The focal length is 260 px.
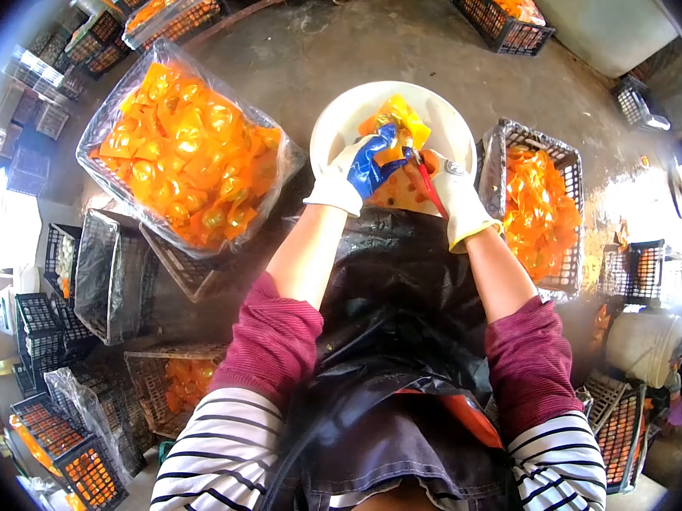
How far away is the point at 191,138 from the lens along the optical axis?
43.4cm

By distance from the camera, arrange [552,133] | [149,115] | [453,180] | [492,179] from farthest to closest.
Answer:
[552,133] > [492,179] > [149,115] > [453,180]

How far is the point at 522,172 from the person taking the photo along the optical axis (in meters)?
0.539

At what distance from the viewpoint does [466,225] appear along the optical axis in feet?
1.050

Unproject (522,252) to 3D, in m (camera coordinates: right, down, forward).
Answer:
(0.492, -0.005, 0.590)

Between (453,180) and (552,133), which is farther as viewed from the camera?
(552,133)

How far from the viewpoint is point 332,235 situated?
1.091 ft

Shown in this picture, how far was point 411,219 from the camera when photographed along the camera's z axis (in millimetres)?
406

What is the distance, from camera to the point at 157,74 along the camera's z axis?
0.345 meters

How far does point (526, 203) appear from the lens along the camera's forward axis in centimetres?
54.4

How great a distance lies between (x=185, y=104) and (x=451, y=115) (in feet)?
1.807

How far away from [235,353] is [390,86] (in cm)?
52.4

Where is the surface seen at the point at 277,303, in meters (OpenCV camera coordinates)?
(-0.065, 0.049, 0.262)

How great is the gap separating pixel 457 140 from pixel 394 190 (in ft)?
1.047

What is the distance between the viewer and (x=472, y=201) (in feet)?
1.056

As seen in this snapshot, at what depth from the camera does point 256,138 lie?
506mm

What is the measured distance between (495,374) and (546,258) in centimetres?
53.1

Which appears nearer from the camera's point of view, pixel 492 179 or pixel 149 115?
pixel 149 115

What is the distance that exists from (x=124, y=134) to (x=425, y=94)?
63.1 centimetres

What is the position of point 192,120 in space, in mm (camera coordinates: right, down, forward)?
(-310, -276, 427)

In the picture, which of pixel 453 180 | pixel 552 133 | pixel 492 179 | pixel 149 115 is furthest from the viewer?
pixel 552 133

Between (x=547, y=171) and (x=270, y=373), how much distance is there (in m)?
0.825
